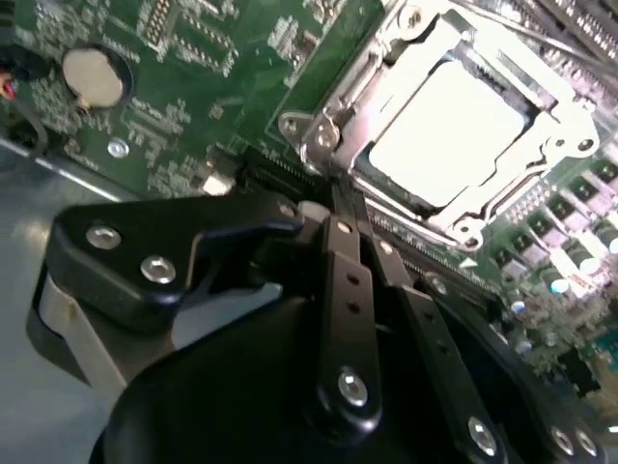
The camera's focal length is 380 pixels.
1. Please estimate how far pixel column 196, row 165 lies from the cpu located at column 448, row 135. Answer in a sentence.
Measured point to point, pixel column 196, row 165 and the cpu located at column 448, row 135 are 9.7cm apart.
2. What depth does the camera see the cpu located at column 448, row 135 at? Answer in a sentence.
The distance from the camera to the cpu located at column 448, row 135 comes out to 13.4cm.
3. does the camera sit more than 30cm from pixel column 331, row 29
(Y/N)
N
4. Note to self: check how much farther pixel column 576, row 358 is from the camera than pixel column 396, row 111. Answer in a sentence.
The offset in depth of pixel column 576, row 358 relative to pixel column 396, row 111 is 7.2cm.
